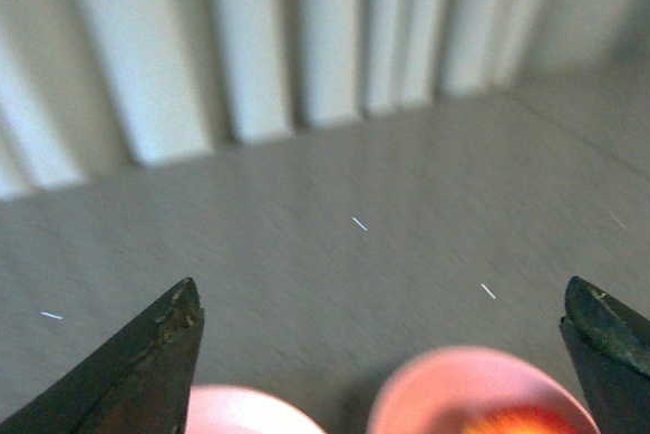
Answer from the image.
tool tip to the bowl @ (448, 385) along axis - 108 millimeters.
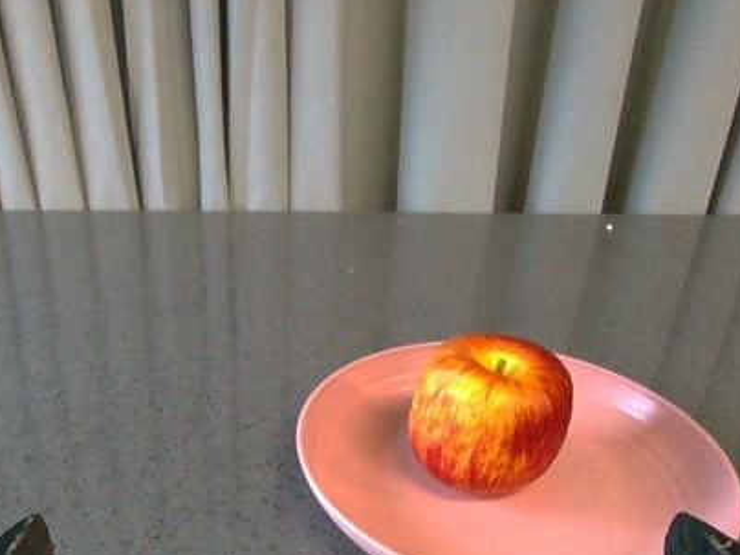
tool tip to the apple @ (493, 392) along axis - 181 millimeters.
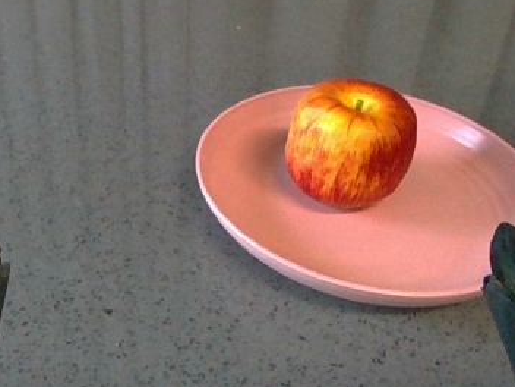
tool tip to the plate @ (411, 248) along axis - 155 millimeters.
